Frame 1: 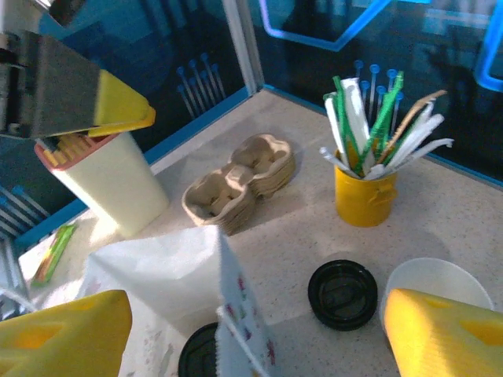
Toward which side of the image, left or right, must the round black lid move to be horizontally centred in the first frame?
left
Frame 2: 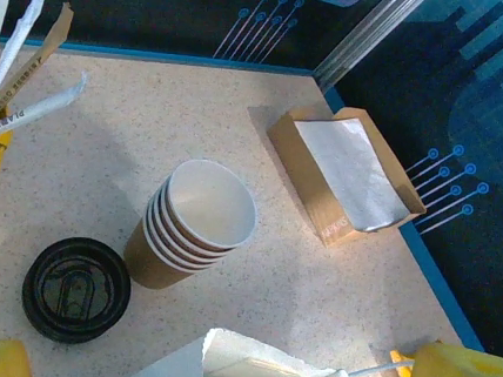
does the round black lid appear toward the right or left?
left
